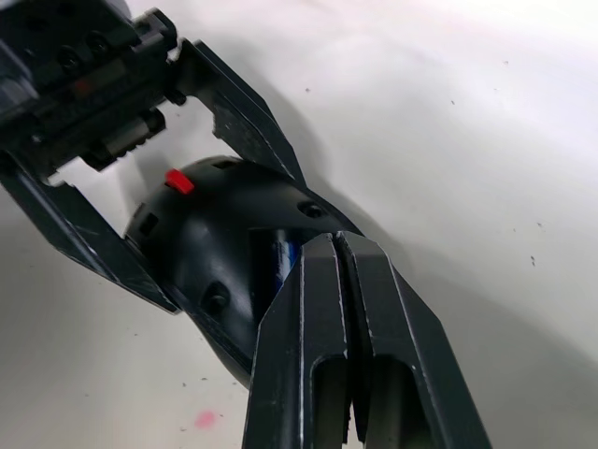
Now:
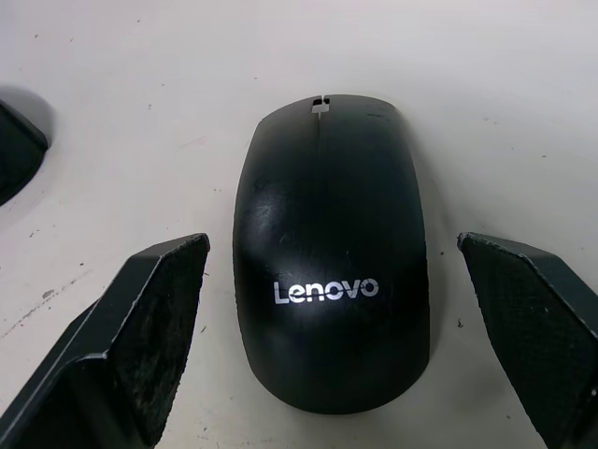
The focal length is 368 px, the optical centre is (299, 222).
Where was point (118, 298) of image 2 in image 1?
on the gripper
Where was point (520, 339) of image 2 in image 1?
on the gripper
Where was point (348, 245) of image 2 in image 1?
moved
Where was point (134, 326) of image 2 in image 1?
on the gripper
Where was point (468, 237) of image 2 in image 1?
on the gripper
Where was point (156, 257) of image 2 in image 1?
on the gripper
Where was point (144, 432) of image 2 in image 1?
on the gripper
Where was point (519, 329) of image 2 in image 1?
on the gripper
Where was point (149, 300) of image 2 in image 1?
on the gripper
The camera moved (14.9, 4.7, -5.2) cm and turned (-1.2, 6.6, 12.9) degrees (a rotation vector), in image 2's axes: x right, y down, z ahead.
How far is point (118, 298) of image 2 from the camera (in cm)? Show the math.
Same point in image 1: it moves with the camera, so can't triangulate
Depth ≈ 6.2 cm
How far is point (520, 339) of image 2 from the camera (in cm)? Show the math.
Same point in image 1: it moves with the camera, so can't triangulate
Depth ≈ 7.2 cm
